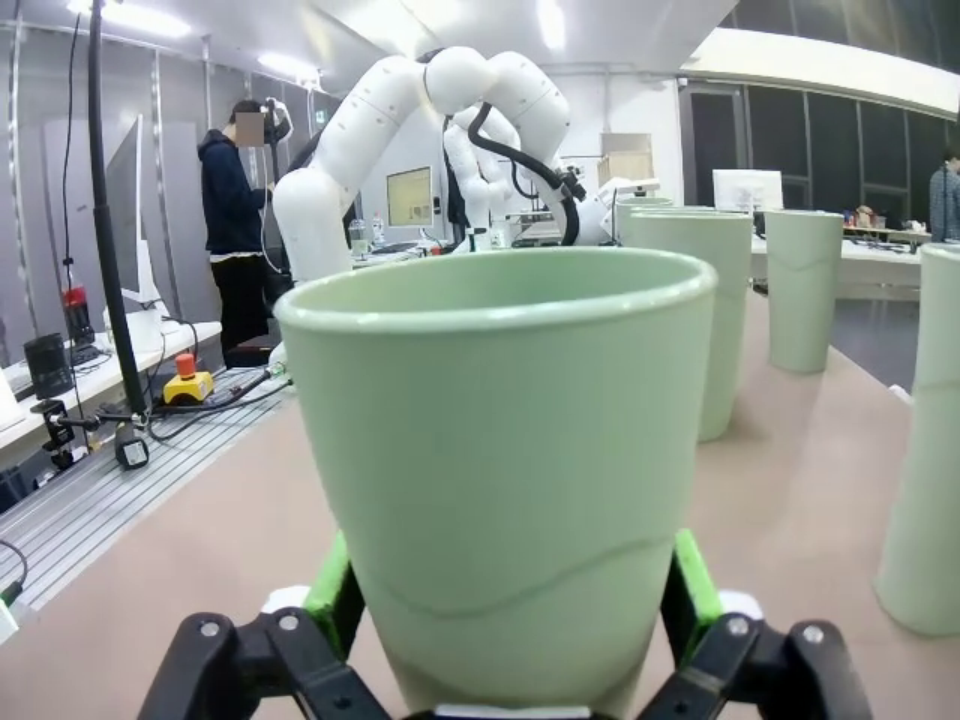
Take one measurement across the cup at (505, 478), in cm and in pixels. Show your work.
Real size ≈ 6.1 cm
Endpoints: (320, 476), (691, 481)
Apparent size = √((691 - 320)² + (481 - 476)²) = 371 px
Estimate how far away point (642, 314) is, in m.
0.062
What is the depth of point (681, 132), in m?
4.772
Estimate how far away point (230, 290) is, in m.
2.671
